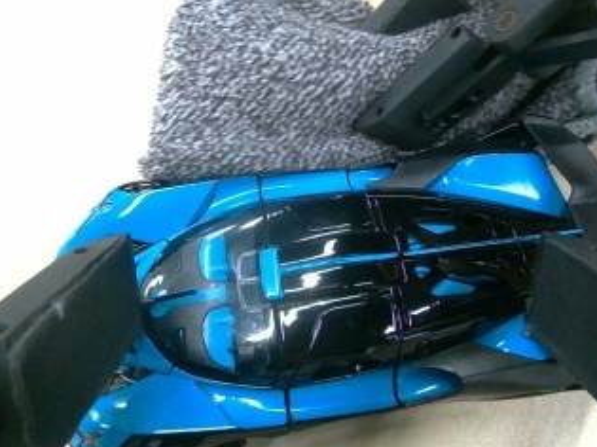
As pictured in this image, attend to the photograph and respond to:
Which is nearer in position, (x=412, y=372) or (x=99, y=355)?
(x=99, y=355)

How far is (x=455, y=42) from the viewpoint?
99 mm

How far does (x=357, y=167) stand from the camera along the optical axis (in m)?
0.116

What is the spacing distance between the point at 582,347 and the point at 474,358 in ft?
0.079

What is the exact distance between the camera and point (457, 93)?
10.7 centimetres

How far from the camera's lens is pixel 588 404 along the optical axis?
0.113 meters

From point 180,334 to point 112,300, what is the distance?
0.90 inches

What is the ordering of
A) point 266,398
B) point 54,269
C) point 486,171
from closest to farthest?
point 54,269 → point 266,398 → point 486,171

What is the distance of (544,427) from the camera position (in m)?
0.110

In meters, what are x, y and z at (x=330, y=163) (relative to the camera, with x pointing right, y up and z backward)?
(0.009, 0.017, -0.119)

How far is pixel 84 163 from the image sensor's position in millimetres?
139

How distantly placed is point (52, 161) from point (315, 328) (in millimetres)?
111

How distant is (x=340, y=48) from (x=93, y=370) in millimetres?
96

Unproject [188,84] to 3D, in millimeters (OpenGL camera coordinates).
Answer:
(-30, 38, -112)

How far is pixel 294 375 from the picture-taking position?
8.9cm

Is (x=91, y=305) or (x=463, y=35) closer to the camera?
(x=91, y=305)

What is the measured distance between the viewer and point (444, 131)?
0.118m

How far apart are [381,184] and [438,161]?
1.8 cm

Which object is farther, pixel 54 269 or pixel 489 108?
pixel 489 108

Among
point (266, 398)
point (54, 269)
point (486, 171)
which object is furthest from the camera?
point (486, 171)

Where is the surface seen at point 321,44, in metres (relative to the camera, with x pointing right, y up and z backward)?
(0.006, 0.048, -0.111)

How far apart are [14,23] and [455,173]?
18.3 centimetres

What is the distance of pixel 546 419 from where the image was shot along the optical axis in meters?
0.110
